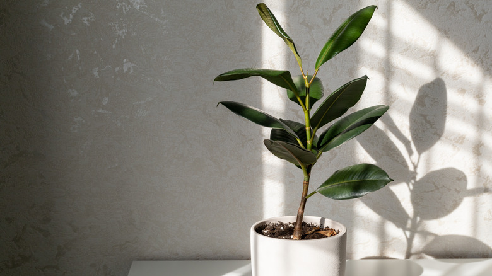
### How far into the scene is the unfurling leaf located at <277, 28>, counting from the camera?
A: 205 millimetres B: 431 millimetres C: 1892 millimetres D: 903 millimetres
D

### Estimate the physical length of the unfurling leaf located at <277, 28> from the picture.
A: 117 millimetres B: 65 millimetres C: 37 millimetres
A

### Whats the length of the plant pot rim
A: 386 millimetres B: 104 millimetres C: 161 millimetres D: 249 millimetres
C

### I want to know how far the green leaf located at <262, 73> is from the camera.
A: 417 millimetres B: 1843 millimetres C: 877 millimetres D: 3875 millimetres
C

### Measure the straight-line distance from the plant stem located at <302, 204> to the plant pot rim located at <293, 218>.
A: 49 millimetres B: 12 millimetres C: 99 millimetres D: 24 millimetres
C

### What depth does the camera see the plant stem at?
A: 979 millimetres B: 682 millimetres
A

